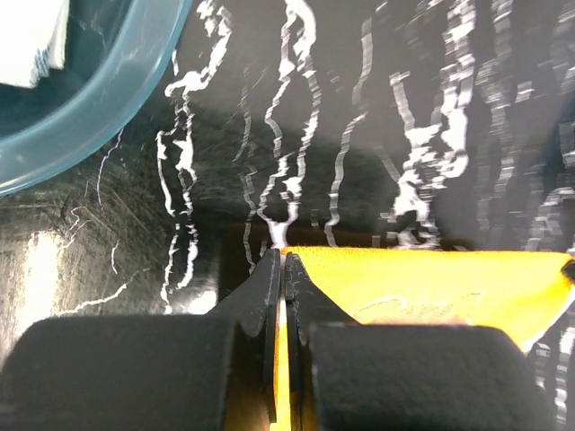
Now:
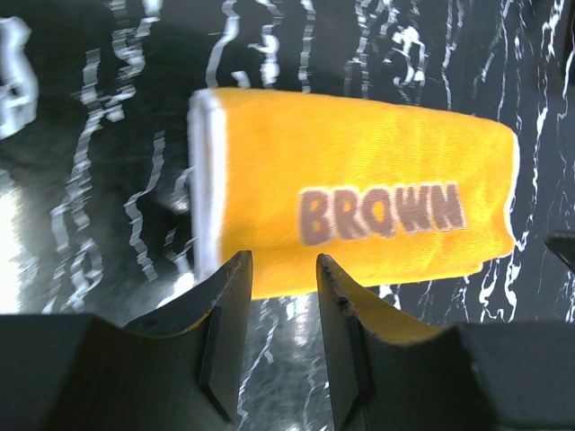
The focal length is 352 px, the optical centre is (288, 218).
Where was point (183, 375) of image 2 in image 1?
on the gripper
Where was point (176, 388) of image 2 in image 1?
on the gripper
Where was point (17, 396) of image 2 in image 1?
on the gripper
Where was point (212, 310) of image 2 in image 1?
on the gripper
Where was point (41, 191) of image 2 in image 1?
out of view
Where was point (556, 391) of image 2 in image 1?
on the gripper
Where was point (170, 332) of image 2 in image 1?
on the gripper
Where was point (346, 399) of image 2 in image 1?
on the gripper
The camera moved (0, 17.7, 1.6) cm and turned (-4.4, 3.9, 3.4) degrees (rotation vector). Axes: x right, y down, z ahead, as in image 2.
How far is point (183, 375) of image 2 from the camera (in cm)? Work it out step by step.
Same point in image 1: it moves with the camera, so can't triangulate
Estimated depth ≈ 5.9 cm
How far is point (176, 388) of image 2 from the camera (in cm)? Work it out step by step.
Same point in image 1: it moves with the camera, so can't triangulate
Estimated depth ≈ 5.8 cm
